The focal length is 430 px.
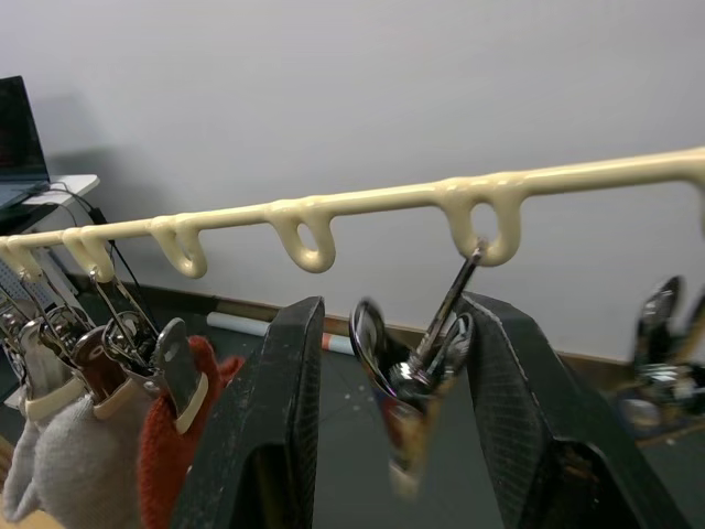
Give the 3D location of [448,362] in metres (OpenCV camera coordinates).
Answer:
(0.019, 0.020, 0.084)

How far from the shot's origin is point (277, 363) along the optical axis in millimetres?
72

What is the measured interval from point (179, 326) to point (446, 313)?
0.087m

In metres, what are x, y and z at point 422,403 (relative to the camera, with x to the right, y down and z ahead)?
(0.013, 0.028, 0.083)

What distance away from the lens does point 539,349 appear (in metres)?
0.073

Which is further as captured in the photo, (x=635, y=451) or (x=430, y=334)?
(x=430, y=334)

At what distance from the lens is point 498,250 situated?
9.6 cm

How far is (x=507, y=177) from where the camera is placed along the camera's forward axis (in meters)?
0.094

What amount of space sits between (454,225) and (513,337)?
0.039 meters

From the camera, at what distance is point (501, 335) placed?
0.078 metres

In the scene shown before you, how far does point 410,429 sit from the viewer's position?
109 mm

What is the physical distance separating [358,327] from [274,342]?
0.028 m

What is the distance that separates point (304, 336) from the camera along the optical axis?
0.258ft

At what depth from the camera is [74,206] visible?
1013mm

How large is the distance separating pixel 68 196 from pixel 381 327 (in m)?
1.048

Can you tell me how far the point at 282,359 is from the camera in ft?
0.238

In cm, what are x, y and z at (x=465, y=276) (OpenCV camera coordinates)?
(3.0, 0.4, 11.3)
